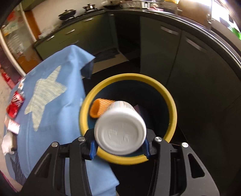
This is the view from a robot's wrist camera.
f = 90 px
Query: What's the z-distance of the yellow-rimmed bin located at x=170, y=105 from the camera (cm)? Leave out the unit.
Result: 19.7
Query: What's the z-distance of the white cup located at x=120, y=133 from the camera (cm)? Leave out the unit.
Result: 7.7
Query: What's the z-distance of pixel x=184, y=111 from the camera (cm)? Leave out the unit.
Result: 56.0
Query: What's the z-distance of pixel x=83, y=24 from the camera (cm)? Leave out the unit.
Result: 98.7
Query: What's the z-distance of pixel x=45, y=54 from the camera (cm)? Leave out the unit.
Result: 104.1
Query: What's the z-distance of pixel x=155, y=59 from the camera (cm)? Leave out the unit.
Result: 65.2
